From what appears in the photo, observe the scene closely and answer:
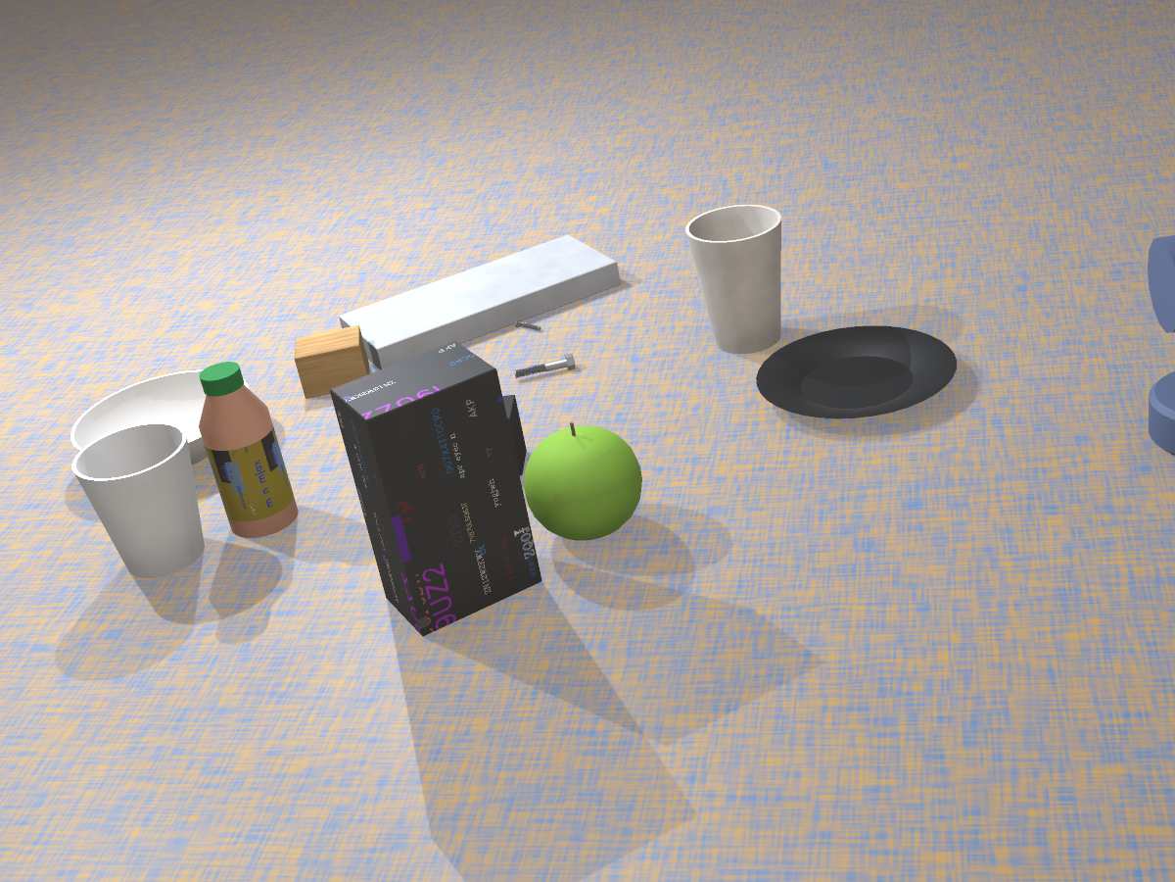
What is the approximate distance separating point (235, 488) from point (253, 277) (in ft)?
1.81

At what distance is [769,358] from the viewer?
51.74 inches

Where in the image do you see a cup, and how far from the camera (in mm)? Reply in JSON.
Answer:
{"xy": [146, 499], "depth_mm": 1159}

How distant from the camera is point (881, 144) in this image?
5.728 ft

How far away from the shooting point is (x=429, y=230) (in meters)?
1.74

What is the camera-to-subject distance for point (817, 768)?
898mm

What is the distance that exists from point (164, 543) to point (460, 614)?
25.0cm

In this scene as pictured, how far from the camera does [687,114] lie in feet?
6.39

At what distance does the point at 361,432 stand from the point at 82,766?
27.2cm

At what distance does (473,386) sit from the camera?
1026 millimetres

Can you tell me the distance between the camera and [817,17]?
2.22 m

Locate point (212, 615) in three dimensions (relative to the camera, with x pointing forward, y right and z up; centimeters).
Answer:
(114.0, -26.4, -12.3)

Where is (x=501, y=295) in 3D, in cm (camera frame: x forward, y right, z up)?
(149.4, -7.9, 13.4)

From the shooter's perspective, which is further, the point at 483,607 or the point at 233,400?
the point at 233,400

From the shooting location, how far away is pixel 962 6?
84.80 inches

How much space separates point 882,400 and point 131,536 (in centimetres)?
57.2

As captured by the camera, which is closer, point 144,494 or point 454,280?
point 144,494

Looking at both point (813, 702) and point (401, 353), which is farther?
point (401, 353)
